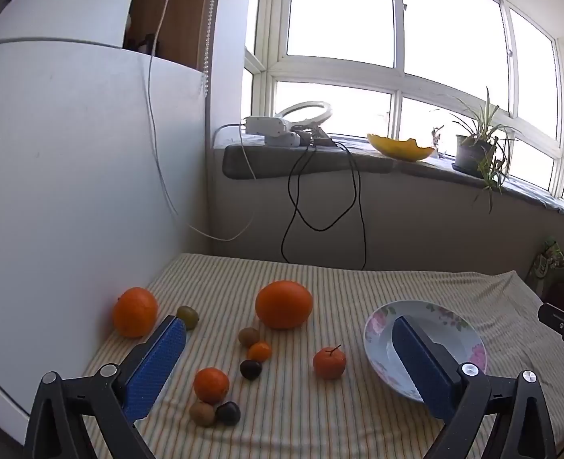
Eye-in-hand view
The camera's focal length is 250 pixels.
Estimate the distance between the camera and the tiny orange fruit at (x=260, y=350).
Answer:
roughly 26.2cm
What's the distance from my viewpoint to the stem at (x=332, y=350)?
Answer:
roughly 23.9cm
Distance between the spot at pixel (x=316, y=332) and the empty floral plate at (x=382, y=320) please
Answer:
roughly 9.1cm
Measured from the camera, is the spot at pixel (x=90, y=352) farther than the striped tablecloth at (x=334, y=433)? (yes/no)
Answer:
yes
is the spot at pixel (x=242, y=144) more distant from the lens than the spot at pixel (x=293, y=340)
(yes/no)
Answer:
yes
